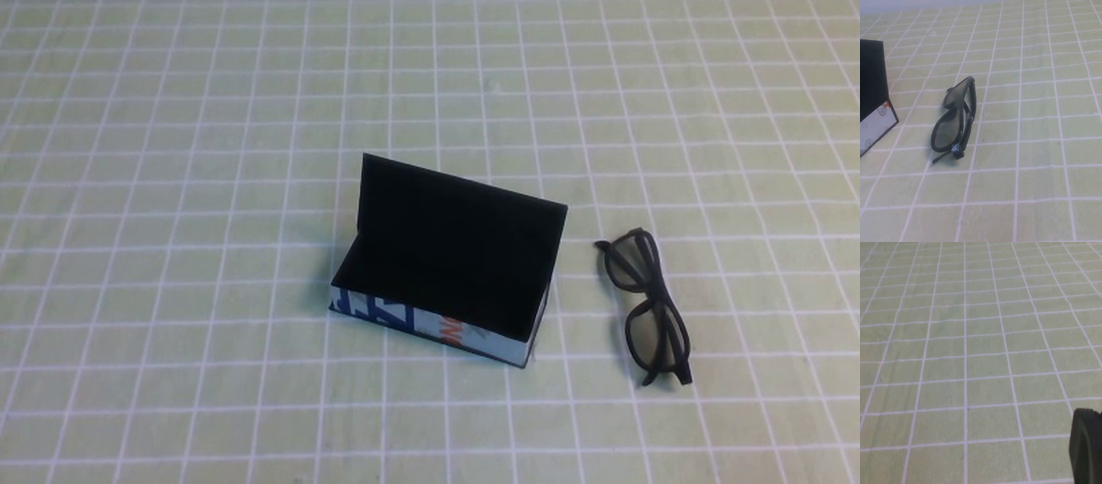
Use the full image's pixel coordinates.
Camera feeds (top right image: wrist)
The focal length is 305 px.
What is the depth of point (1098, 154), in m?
0.325
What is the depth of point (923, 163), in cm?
33.8
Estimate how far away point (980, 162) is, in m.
0.331
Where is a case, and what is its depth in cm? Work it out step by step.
Pixel: (872, 109)
Opposite edges: (879, 41), (879, 139)
Span in the image = 139 − 41 = 98 px
Physical span ≈ 11.6 cm
Depth = focal length × physical span / span in the image = 305 × 11.6 / 98 = 36.1 cm
